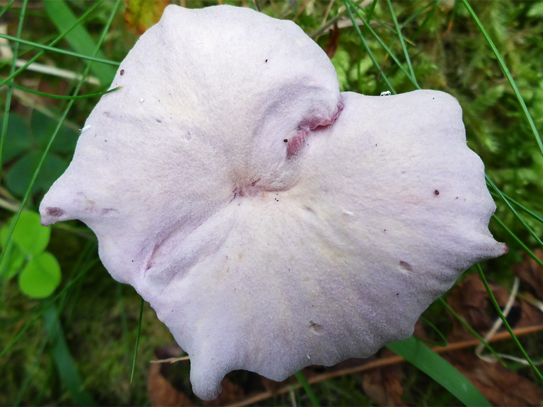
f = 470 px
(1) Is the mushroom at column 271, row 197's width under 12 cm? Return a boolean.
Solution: true
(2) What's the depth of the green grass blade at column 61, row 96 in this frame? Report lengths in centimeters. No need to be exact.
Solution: 9
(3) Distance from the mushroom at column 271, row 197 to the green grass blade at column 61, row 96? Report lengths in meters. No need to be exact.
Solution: 0.05
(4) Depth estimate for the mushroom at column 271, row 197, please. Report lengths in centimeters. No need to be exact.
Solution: 8
